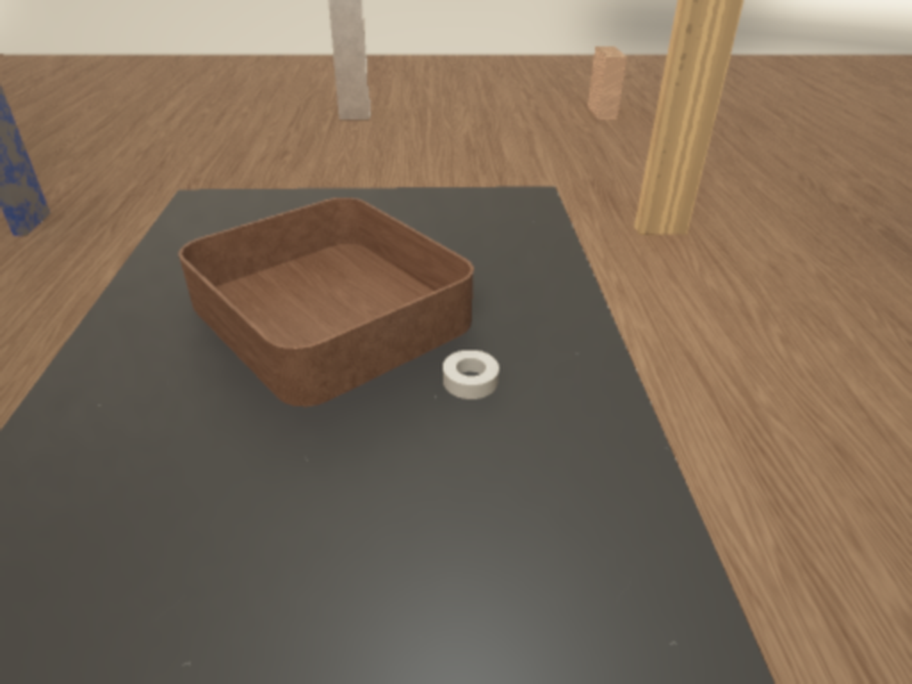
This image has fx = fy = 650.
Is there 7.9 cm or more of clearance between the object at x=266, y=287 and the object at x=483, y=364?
nope

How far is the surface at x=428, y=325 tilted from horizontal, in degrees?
90°

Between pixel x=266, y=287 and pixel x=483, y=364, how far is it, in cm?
32.1 cm

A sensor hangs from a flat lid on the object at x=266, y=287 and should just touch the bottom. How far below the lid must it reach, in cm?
6.9 cm

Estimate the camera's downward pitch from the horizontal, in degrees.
36°

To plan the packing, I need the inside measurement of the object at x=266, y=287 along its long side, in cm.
27.4 cm

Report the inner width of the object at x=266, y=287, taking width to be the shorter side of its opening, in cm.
24.7 cm

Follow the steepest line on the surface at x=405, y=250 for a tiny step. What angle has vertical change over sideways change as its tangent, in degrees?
90°

